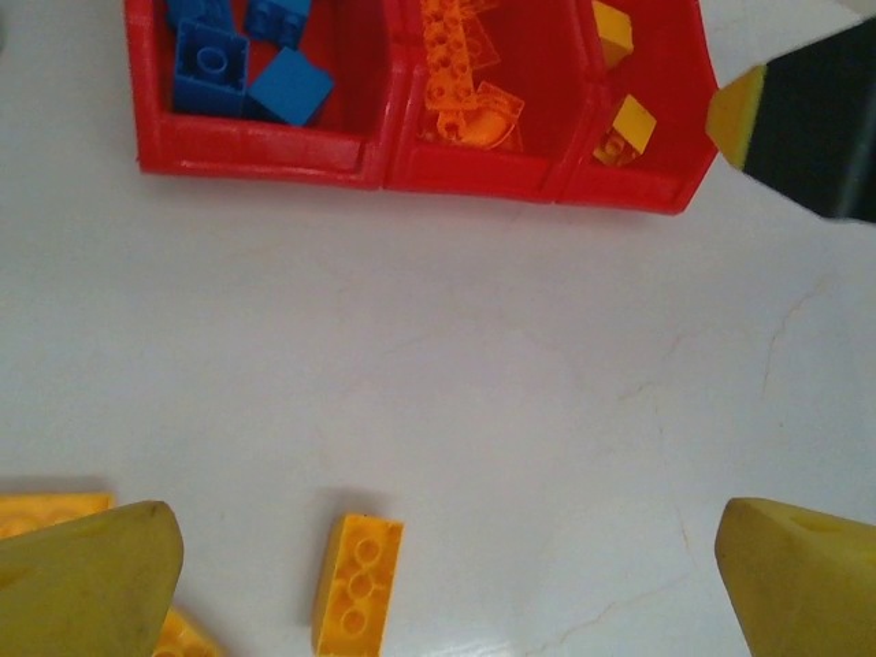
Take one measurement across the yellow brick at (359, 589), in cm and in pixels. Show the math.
Physical size ≈ 3.4 cm
Endpoints: (321, 582), (391, 595)
Size in pixels = √((391 − 321)² + (595 − 582)²) = 71 px
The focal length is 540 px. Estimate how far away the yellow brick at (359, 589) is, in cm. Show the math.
Distance from the camera = focal length × physical size / size in pixels = 540 × 3.4 / 71 = 25.9 cm
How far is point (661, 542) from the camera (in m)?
0.37
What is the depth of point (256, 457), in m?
0.27
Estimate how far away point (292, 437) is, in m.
0.28
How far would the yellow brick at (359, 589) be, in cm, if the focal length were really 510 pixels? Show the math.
Distance from the camera = focal length × physical size / size in pixels = 510 × 3.4 / 71 = 24.4 cm
